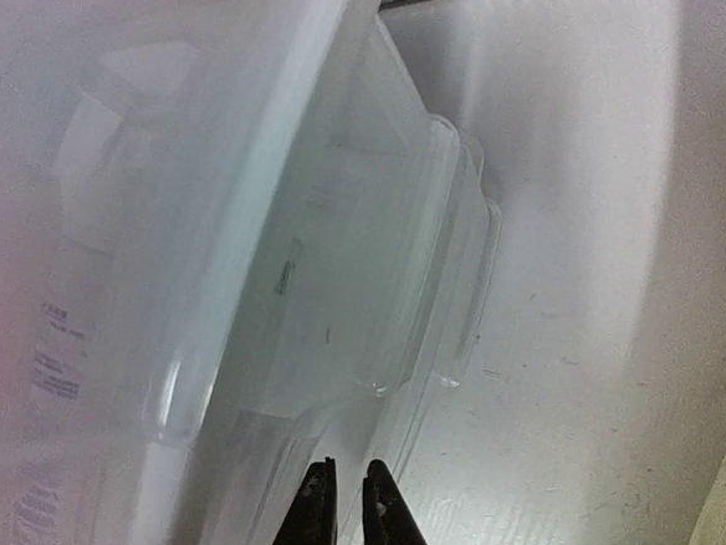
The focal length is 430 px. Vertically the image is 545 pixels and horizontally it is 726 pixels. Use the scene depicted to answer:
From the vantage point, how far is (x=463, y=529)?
15.1cm

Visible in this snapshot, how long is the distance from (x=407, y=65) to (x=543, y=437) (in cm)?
18.5

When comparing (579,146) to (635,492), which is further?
(579,146)

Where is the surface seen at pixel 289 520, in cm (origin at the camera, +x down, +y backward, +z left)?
(4.5, -6.8, 1.3)

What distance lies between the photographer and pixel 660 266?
5.55 inches

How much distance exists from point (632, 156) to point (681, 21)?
0.089 m

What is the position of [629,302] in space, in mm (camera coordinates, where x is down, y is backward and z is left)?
(12, -144, -104)

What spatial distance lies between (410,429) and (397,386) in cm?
1.9

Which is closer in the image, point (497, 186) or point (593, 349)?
point (593, 349)

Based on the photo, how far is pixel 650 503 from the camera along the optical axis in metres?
0.124

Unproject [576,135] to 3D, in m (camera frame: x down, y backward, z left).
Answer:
(-0.059, -0.163, -0.093)

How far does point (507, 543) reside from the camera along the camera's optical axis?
143 mm

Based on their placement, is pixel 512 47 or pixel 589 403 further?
pixel 512 47

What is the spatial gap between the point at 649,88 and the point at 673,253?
0.076 meters

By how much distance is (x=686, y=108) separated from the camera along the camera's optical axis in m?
0.143

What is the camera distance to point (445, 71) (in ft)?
0.631

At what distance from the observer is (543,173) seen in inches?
6.55

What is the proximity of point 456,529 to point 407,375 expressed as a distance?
0.230 ft

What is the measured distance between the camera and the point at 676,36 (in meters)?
0.148

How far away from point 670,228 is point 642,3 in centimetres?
12.2

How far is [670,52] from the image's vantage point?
14.9 cm
